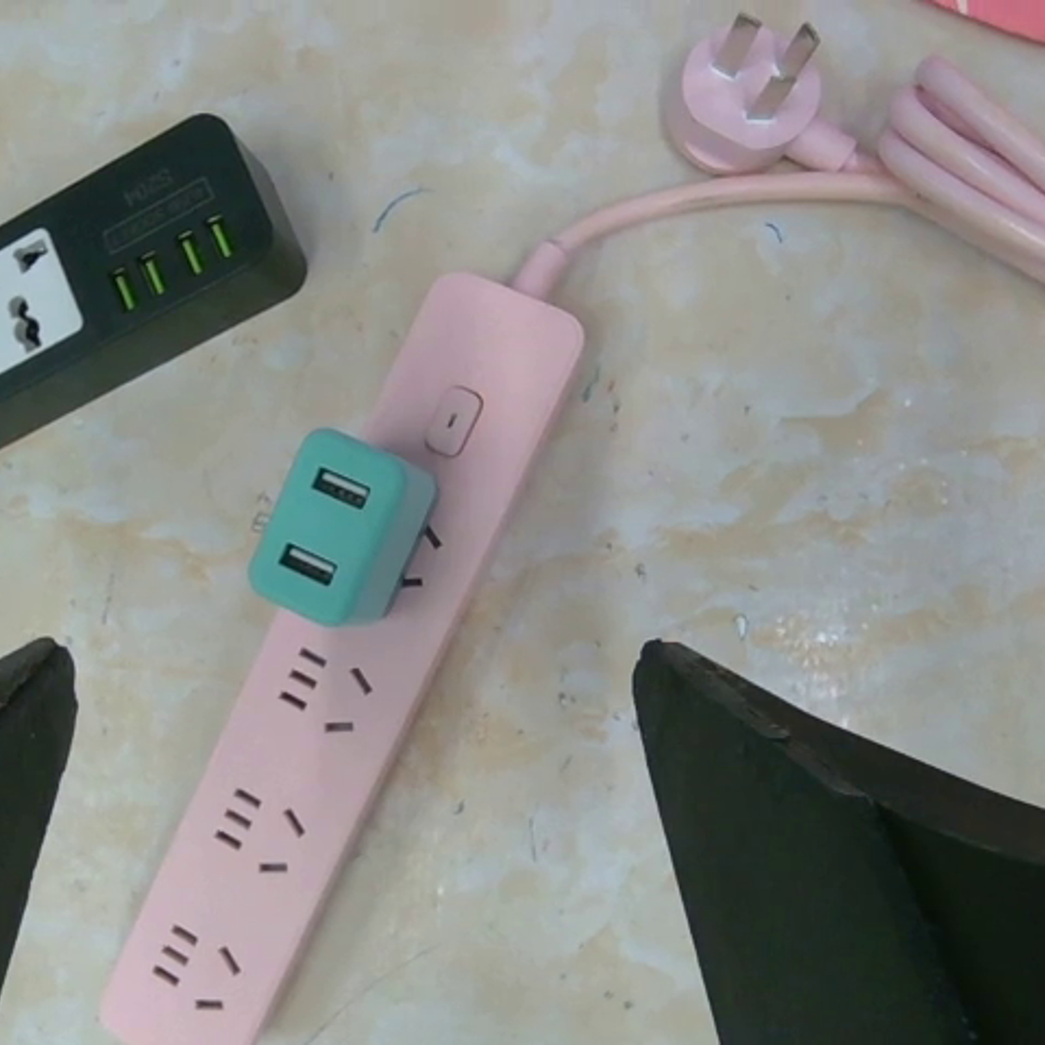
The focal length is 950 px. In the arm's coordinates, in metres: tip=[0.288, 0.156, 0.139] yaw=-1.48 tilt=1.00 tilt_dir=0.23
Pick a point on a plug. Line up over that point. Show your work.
Plug: pixel (741, 109)
Where the gripper would land: (453, 651)
Gap right in the picture ≈ 0.078 m
Gap up in the picture ≈ 0.141 m
Picture right, in the arm's axes = (cos(yaw), sin(yaw)) = (cos(-1.48), sin(-1.48)) = (0.091, -0.996)
Picture up, in the arm's axes = (-sin(yaw), cos(yaw)) = (0.996, 0.091)
Move = gap right × picture right + gap up × picture up = 0.078 × (0.091, -0.996) + 0.141 × (0.996, 0.091) = (0.148, -0.065) m
Target = tip + move = (0.288, 0.156) + (0.148, -0.065) = (0.436, 0.091) m
Length of the move = √(0.148² + (-0.065)²) = 0.162 m
Lined up to begin with (within 0.02 m)? 0.162 ≥ 0.02, so no
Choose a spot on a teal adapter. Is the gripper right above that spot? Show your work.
Teal adapter: pixel (355, 499)
Where the gripper would land: (453, 651)
Gap right in the picture ≈ -0.014 m
Gap up in the picture ≈ 0.033 m
Picture right, in the arm's axes = (cos(yaw), sin(yaw)) = (cos(-1.48), sin(-1.48)) = (0.091, -0.996)
Picture up, in the arm's axes = (-sin(yaw), cos(yaw)) = (0.996, 0.091)
Move = gap right × picture right + gap up × picture up = -0.014 × (0.091, -0.996) + 0.033 × (0.996, 0.091) = (0.032, 0.017) m
Target = tip + move = (0.288, 0.156) + (0.032, 0.017) = (0.320, 0.173) m
Length of the move = √(0.032² + 0.017²) = 0.036 m
Lined up (within 0.02 m)? 0.036 ≥ 0.02, so no
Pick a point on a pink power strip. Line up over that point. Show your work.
Pink power strip: pixel (329, 695)
Where the gripper would land: (453, 651)
Gap right in the picture ≈ -0.032 m
Gap up in the picture ≈ -0.012 m
Picture right, in the arm's axes = (cos(yaw), sin(yaw)) = (cos(-1.48), sin(-1.48)) = (0.091, -0.996)
Picture up, in the arm's axes = (-sin(yaw), cos(yaw)) = (0.996, 0.091)
Move = gap right × picture right + gap up × picture up = -0.032 × (0.091, -0.996) + (-0.012) × (0.996, 0.091) = (-0.015, 0.031) m
Target = tip + move = (0.288, 0.156) + (-0.015, 0.031) = (0.273, 0.187) m
Length of the move = √((-0.015)² + 0.031²) = 0.034 m
Lined up to begin with (within 0.02 m)? 0.034 ≥ 0.02, so no
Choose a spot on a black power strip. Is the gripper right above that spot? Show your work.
Black power strip: pixel (157, 251)
Where the gripper would land: (453, 651)
Gap right in the picture ≈ -0.080 m
Gap up in the picture ≈ 0.111 m
Picture right, in the arm's axes = (cos(yaw), sin(yaw)) = (cos(-1.48), sin(-1.48)) = (0.091, -0.996)
Picture up, in the arm's axes = (-sin(yaw), cos(yaw)) = (0.996, 0.091)
Move = gap right × picture right + gap up × picture up = -0.080 × (0.091, -0.996) + 0.111 × (0.996, 0.091) = (0.103, 0.090) m
Target = tip + move = (0.288, 0.156) + (0.103, 0.090) = (0.391, 0.246) m
Length of the move = √(0.103² + 0.090²) = 0.137 m
Lined up (within 0.02 m)? 0.137 ≥ 0.02, so no
